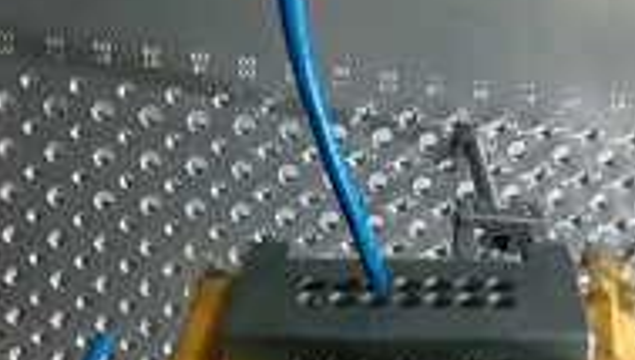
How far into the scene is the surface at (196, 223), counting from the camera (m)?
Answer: 0.460 m
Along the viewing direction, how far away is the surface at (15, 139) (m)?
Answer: 0.455 m
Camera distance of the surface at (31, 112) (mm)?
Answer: 451 mm
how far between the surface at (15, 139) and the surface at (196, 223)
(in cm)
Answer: 8.4 cm
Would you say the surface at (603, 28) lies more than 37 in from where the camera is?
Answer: No
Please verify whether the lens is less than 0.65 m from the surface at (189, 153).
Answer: Yes
